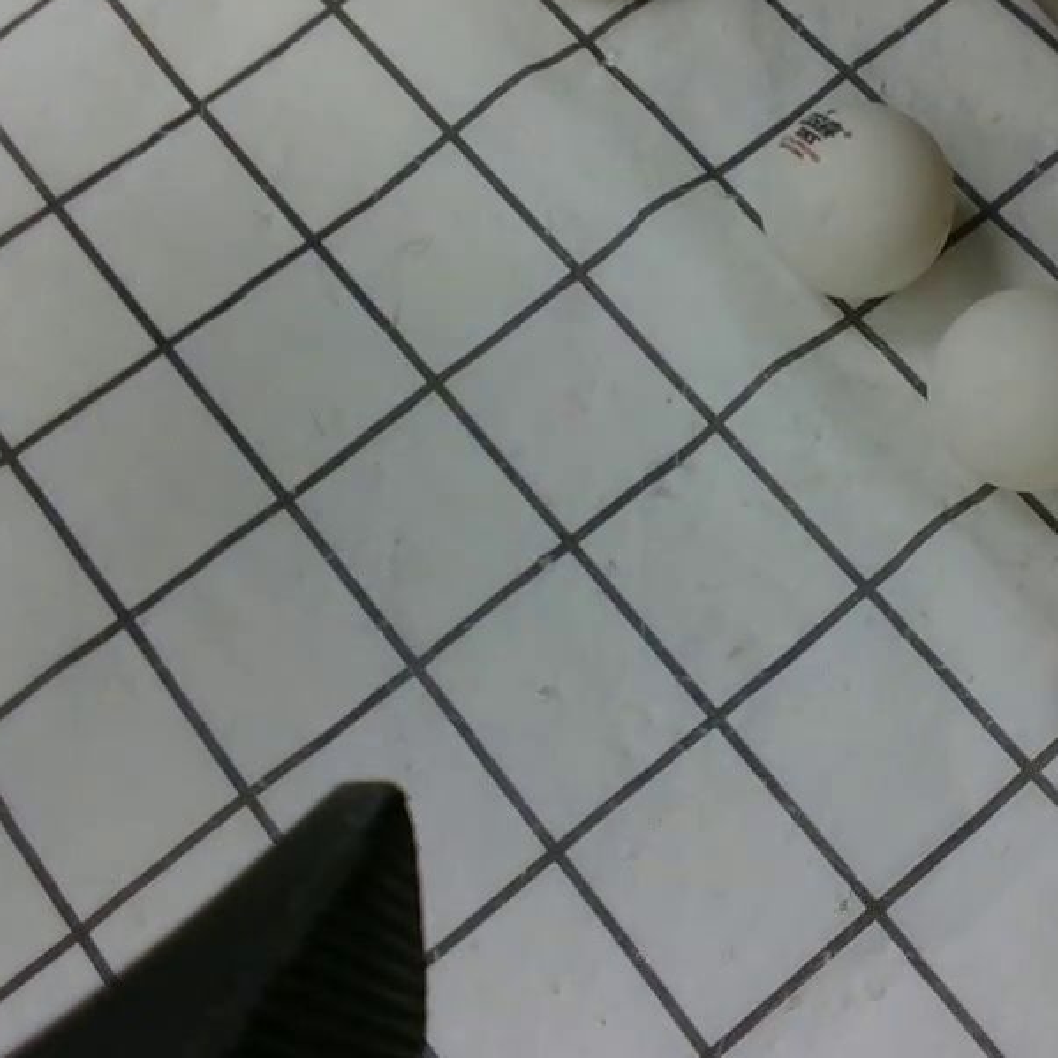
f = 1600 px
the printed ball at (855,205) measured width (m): 0.038
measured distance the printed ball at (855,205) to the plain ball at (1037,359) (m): 0.048
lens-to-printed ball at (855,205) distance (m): 0.315
